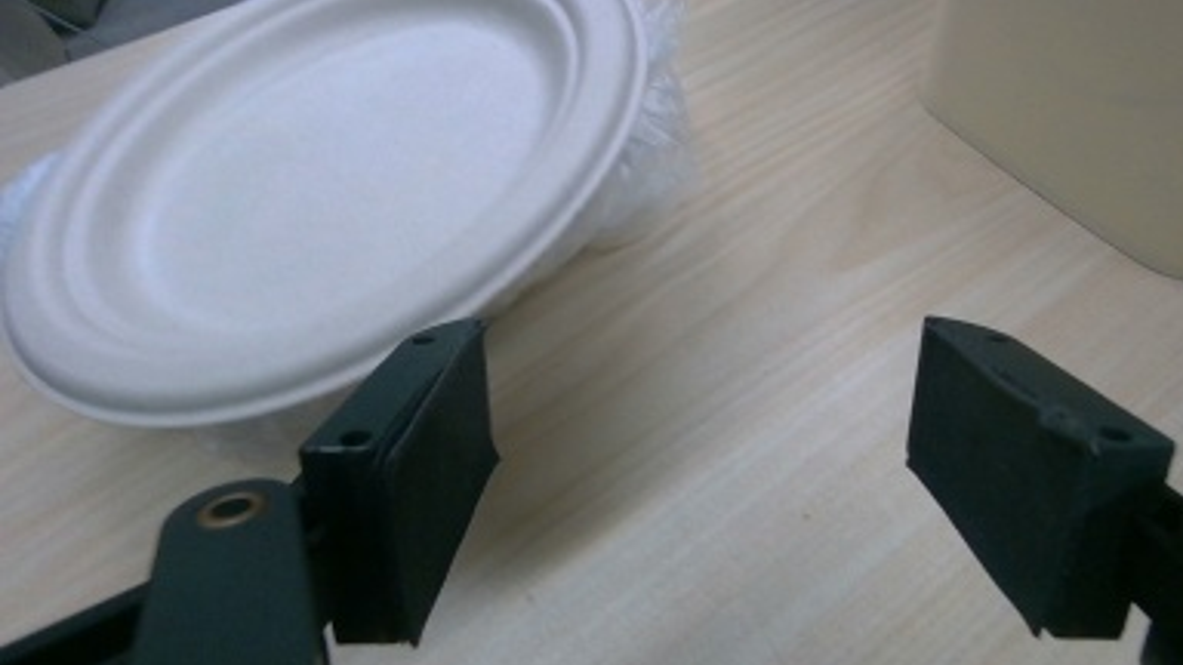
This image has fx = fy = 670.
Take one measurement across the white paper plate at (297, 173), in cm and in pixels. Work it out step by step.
Real size ≈ 16.8 cm
Edge pixels: (17, 351), (626, 8)
Apparent size = √((626 - 17)² + (351 - 8)²) = 699 px
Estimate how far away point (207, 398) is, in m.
0.137
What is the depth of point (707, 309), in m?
0.226
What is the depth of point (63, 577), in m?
0.188
